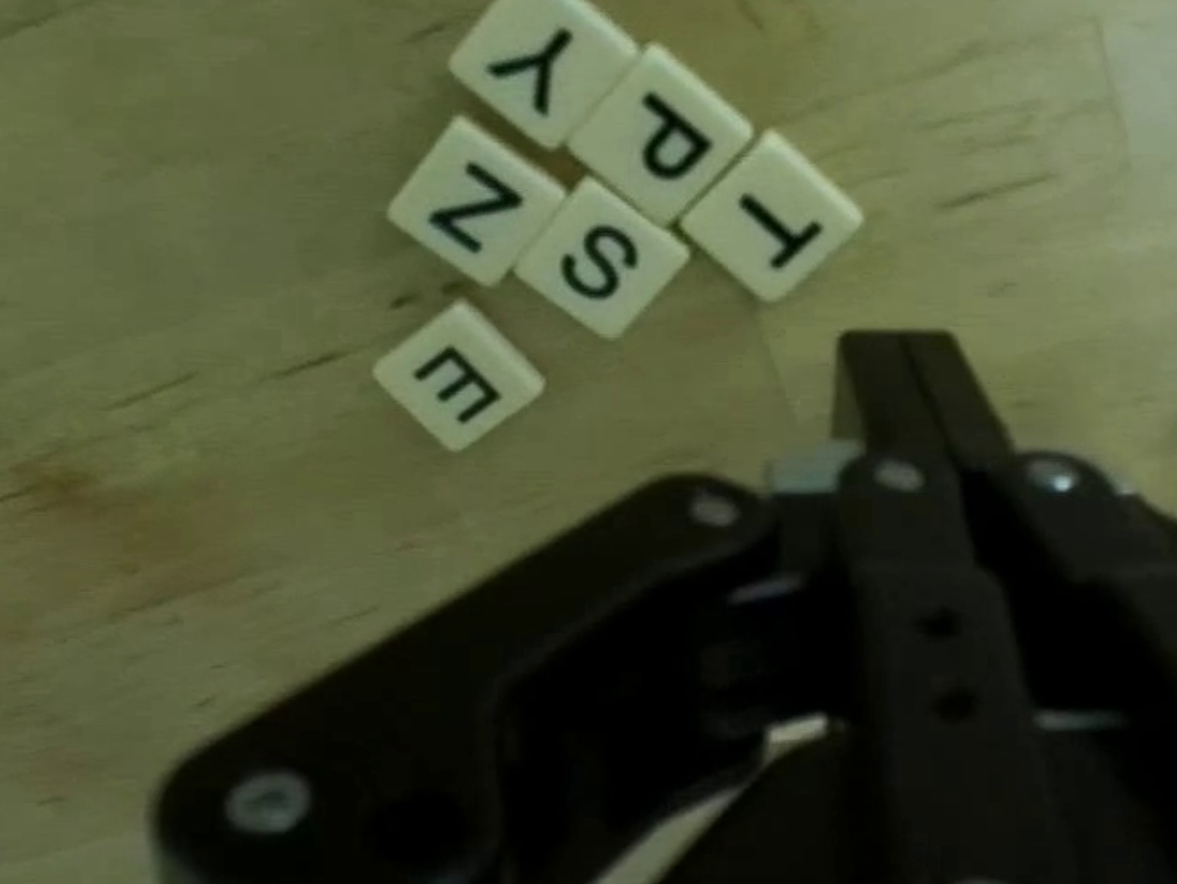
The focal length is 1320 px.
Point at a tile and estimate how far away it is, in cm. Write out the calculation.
Location: (606, 258)
Endpoints: (552, 222), (653, 298)
Size in pixels = √((653 - 552)² + (298 - 222)²) = 126 px
Real size ≈ 1.8 cm
Distance = focal length · real size / size in pixels = 1320 · 1.8 / 126 = 18.9 cm
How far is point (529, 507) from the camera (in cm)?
21.1
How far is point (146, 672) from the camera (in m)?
0.23
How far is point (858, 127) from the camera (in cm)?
18.0
